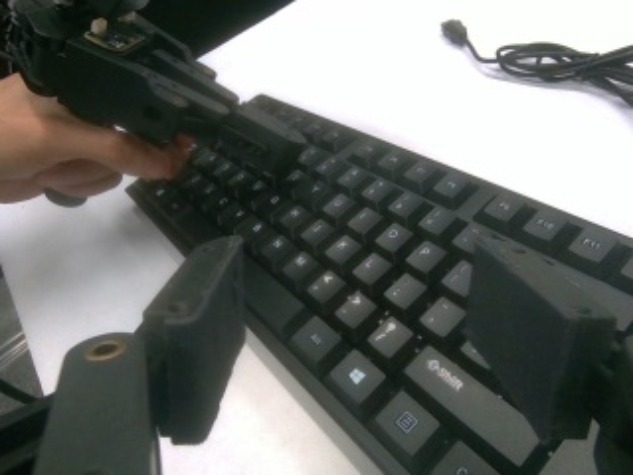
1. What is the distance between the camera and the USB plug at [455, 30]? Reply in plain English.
Around 34.9 centimetres.
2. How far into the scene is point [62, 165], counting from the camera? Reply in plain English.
24.1 centimetres.
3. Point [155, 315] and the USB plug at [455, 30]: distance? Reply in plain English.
About 36.2 centimetres apart.
